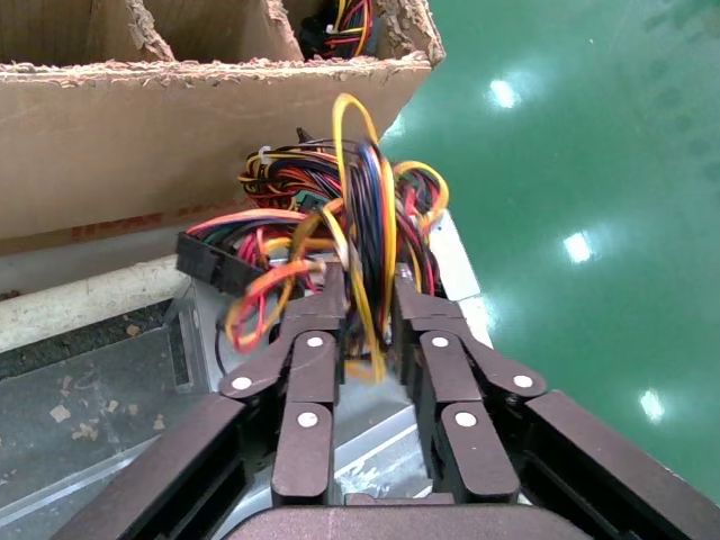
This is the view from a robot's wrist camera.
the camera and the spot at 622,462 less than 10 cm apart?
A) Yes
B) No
A) Yes

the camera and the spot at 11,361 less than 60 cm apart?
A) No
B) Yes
B) Yes

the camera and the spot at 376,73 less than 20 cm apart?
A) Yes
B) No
B) No

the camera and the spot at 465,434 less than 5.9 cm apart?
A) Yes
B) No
B) No

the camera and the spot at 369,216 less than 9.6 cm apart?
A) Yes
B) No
B) No

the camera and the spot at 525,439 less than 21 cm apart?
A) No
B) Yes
B) Yes

